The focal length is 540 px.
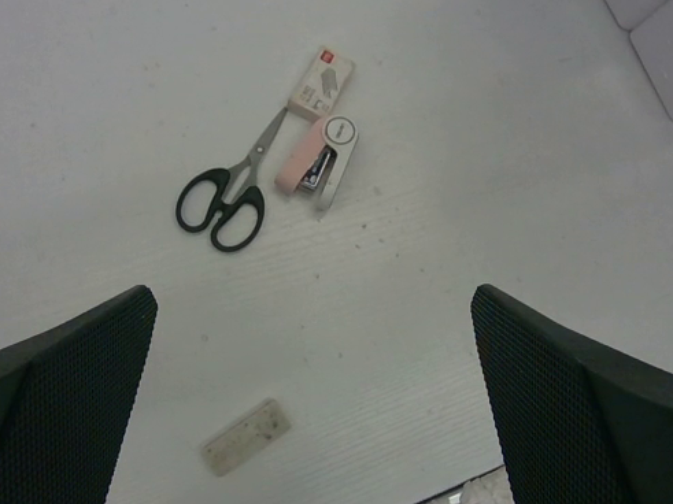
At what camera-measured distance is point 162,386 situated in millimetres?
344

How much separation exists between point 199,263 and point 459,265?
186 millimetres

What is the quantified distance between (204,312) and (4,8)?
264mm

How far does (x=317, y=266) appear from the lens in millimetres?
376

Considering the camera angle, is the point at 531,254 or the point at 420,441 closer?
the point at 420,441

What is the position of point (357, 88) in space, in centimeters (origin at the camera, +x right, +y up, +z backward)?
(1.6, 12.6, -40.7)

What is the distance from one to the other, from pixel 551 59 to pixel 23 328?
44.5cm

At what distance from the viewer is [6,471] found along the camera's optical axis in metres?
0.084

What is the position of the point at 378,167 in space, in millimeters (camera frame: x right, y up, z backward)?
(32, 63, -397)

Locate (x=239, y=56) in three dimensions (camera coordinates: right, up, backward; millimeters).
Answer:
(-73, 147, -397)

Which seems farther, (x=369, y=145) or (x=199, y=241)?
(x=369, y=145)

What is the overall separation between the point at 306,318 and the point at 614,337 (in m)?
0.233

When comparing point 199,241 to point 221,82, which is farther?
point 221,82

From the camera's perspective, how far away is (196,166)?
37.6 centimetres

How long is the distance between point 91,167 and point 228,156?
0.306 feet

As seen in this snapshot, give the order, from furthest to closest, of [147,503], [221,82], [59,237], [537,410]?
[221,82] > [59,237] > [147,503] > [537,410]

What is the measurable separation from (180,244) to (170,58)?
0.141 metres

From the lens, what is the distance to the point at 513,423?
12.1cm

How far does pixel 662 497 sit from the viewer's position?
0.073 metres

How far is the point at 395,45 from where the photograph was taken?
41.9cm

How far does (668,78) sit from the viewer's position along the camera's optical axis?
43.5 centimetres

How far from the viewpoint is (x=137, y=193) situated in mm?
365

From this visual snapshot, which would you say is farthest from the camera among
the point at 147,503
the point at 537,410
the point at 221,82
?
the point at 221,82
